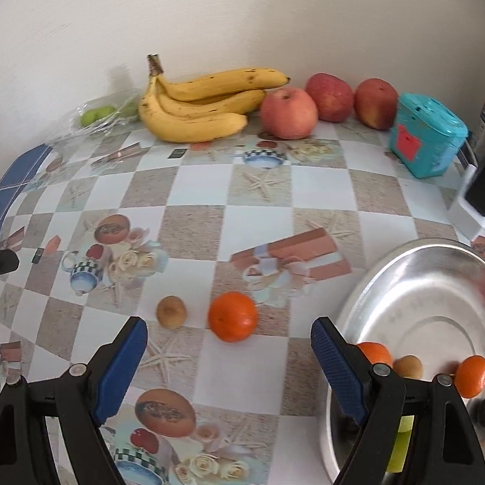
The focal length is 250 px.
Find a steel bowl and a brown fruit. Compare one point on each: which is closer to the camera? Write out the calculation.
Steel bowl: pixel (431, 300), depth ≈ 16.1 cm
Brown fruit: pixel (171, 311), depth ≈ 18.2 cm
Comparison: 16.1 < 18.2
Answer: steel bowl
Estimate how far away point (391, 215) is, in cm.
20.8
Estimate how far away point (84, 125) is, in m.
0.40
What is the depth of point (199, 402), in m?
0.16
